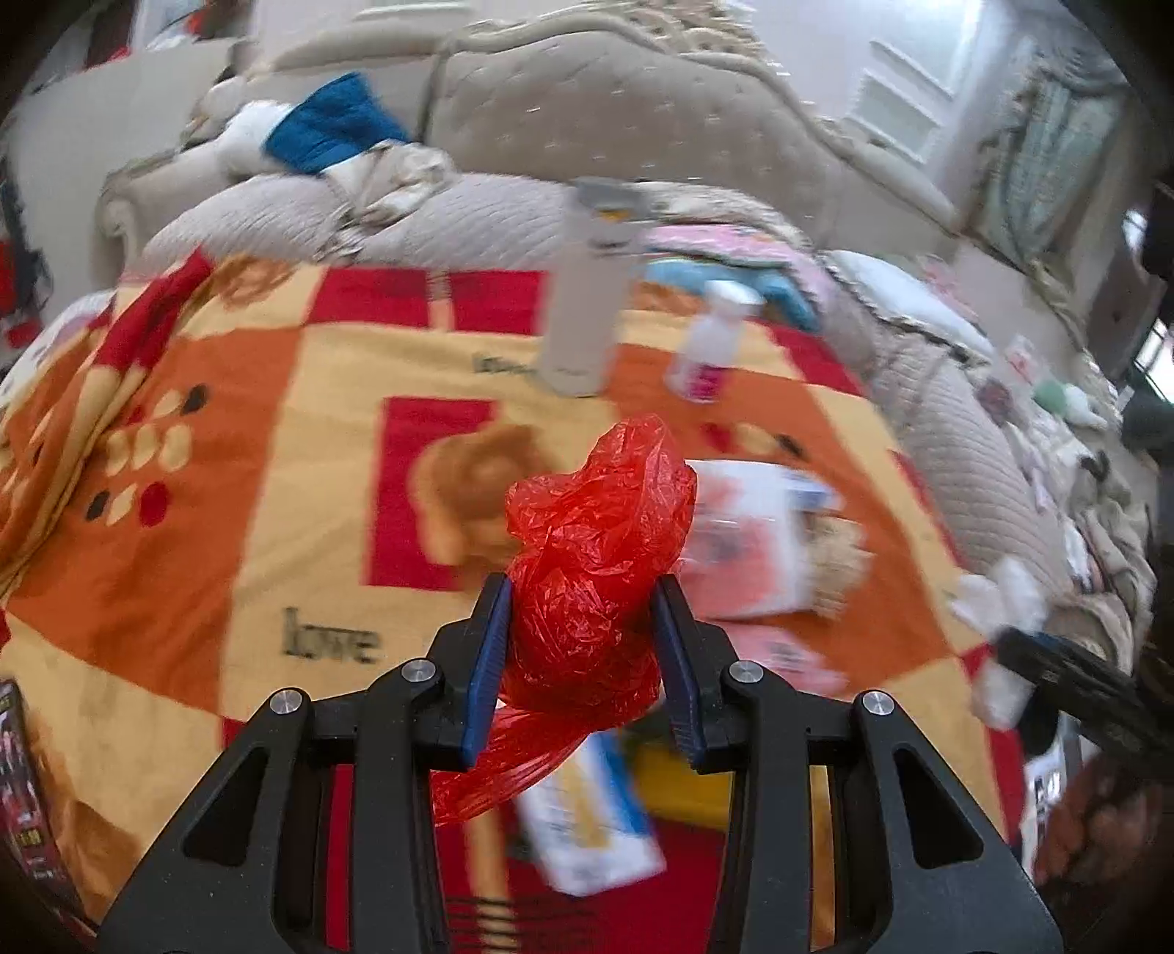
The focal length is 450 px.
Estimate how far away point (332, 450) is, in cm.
27.1
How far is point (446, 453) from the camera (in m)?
0.293
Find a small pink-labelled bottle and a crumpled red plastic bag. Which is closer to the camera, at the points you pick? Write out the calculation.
Small pink-labelled bottle: at (708, 344), depth ≈ 35.7 cm
Crumpled red plastic bag: at (599, 535), depth ≈ 11.3 cm
Compare the depths: 11.3 < 35.7
Closer: crumpled red plastic bag
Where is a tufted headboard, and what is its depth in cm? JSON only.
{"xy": [624, 102], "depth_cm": 102.9}
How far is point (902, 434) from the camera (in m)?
1.004
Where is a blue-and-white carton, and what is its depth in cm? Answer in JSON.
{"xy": [594, 815], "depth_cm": 14.8}
